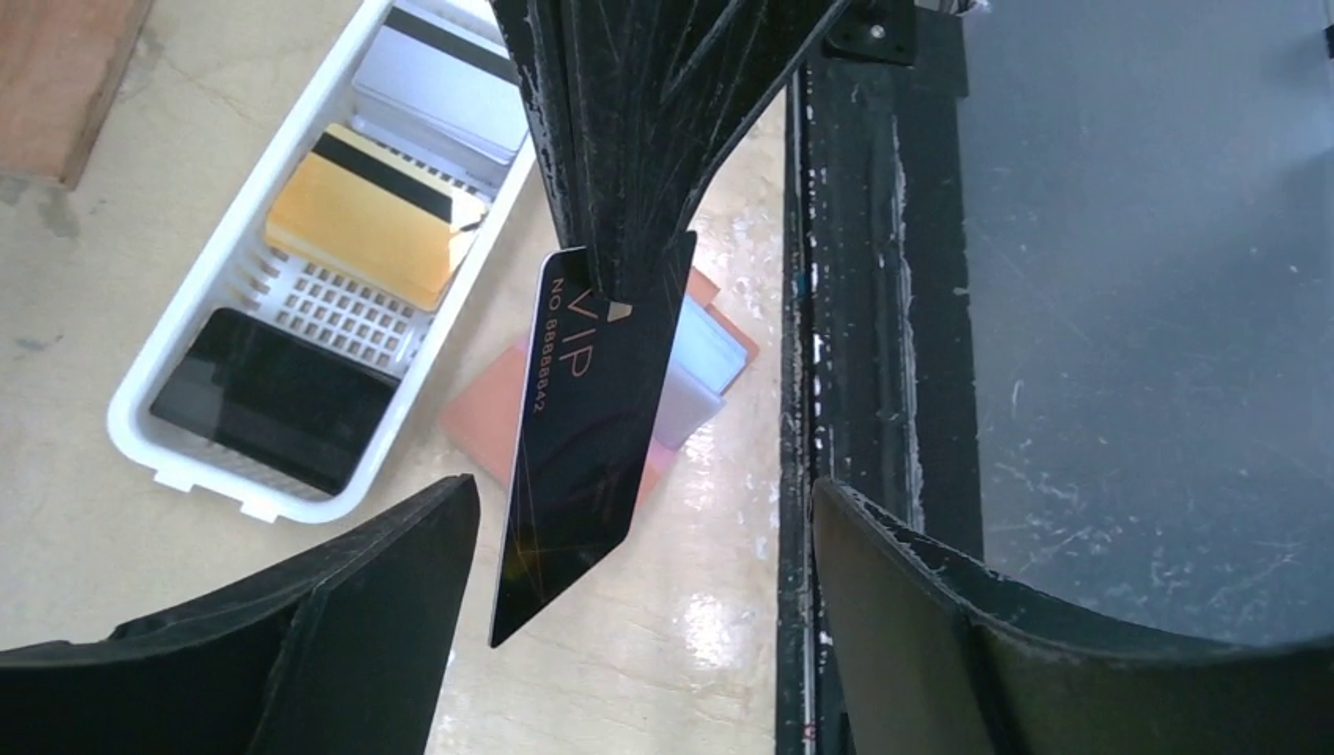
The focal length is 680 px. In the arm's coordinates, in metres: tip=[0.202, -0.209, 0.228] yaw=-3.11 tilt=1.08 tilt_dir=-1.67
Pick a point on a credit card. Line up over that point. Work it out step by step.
Credit card: pixel (600, 346)
Going straight down, the gripper lands at: (562, 517)
Offset right in the picture ≈ -0.013 m (as if seen from straight overhead; perspective puts the point's pixel right of the landing spot)
Offset up in the picture ≈ 0.025 m
Picture right, in the arm's axes = (cos(yaw), sin(yaw)) = (cos(-3.11), sin(-3.11)) = (-1.000, -0.032)
Picture up, in the arm's axes = (-sin(yaw), cos(yaw)) = (0.032, -1.000)
Move = offset right × picture right + offset up × picture up = -0.013 × (-1.000, -0.032) + 0.025 × (0.032, -1.000) = (0.014, -0.025) m
Target = tip + move = (0.202, -0.209) + (0.014, -0.025) = (0.216, -0.234) m
Distance to move = √(0.014² + (-0.025)²) = 0.029 m
Already lined up (within 0.02 m)? 0.029 ≥ 0.02, so no
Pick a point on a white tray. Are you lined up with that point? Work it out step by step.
White tray: pixel (252, 279)
Going straight down, the gripper lands at: (562, 517)
Offset right in the picture ≈ -0.155 m
Offset up in the picture ≈ 0.112 m
Picture right, in the arm's axes = (cos(yaw), sin(yaw)) = (cos(-3.11), sin(-3.11)) = (-1.000, -0.032)
Picture up, in the arm's axes = (-sin(yaw), cos(yaw)) = (0.032, -1.000)
Move = offset right × picture right + offset up × picture up = -0.155 × (-1.000, -0.032) + 0.112 × (0.032, -1.000) = (0.159, -0.107) m
Target = tip + move = (0.202, -0.209) + (0.159, -0.107) = (0.361, -0.316) m
Distance to move = √(0.159² + (-0.107)²) = 0.192 m
Lined up (within 0.02 m)? 0.192 ≥ 0.02, so no
